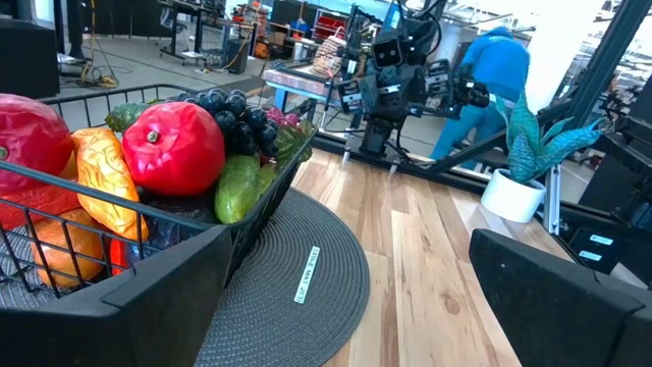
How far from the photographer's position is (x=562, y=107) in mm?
637

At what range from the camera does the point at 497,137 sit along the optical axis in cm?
68.2

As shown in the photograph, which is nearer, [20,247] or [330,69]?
[20,247]

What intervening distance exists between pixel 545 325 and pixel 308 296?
0.27m

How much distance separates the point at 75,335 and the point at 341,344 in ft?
0.88

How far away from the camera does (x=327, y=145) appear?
29.27 inches

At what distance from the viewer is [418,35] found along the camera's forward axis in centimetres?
60.1

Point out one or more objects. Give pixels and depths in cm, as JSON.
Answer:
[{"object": "basket", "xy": [61, 260], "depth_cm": 23.7}]

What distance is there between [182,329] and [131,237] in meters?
0.16

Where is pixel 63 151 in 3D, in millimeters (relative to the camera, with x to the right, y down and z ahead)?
(-190, -25, 235)

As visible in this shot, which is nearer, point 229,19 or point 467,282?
point 467,282

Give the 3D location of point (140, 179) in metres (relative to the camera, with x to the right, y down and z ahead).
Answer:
(-0.122, -0.004, 0.214)

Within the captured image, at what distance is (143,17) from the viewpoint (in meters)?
4.94

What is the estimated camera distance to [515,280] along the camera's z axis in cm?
8.6

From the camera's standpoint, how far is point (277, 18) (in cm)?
438.7

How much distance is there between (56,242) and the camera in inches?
9.40

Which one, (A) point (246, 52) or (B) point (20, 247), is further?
(A) point (246, 52)

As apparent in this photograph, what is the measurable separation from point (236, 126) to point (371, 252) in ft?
0.78
